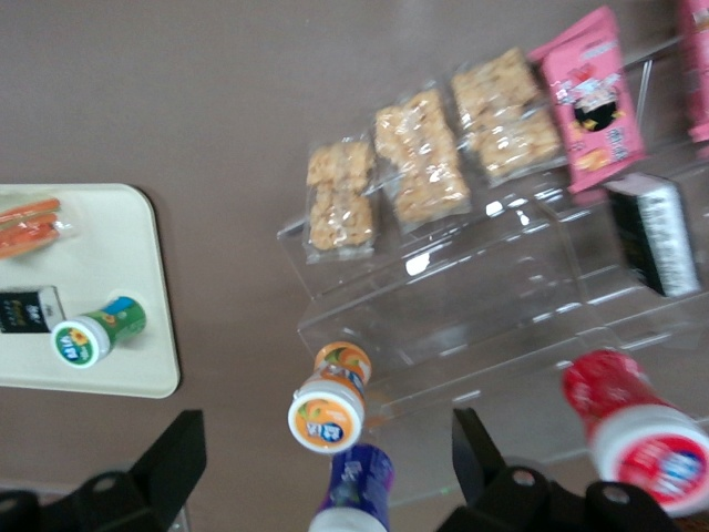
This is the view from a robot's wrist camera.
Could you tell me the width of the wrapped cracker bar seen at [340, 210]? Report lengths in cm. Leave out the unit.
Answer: 6
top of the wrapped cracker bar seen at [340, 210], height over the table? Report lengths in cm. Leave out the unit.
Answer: 6
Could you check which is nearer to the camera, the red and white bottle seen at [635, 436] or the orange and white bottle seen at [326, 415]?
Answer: red and white bottle
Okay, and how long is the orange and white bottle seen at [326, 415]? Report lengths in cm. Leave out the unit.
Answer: 9
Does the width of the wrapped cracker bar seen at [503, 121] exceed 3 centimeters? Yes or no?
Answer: Yes.
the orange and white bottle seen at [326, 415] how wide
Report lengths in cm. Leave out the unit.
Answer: 5
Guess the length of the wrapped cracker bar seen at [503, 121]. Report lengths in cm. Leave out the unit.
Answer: 10
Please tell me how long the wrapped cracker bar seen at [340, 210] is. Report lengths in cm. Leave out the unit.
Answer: 11
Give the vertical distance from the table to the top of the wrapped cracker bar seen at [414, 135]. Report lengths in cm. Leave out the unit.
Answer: 6
